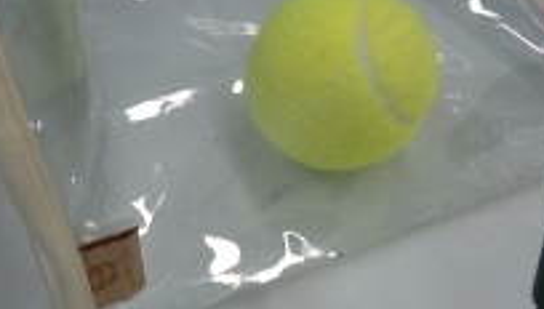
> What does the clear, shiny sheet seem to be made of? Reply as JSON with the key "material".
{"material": "plastic"}
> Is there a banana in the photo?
No, there is no banana in view.
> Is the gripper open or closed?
Can't tell from this view
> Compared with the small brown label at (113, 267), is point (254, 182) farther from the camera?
Yes
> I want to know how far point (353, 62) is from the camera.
19.3 centimeters
